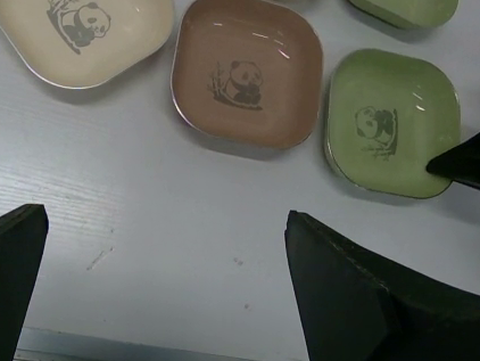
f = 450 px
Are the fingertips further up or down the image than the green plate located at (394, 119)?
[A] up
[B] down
B
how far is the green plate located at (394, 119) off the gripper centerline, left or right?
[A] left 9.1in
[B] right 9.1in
B
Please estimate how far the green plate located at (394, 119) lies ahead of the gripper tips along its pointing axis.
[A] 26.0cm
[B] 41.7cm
A
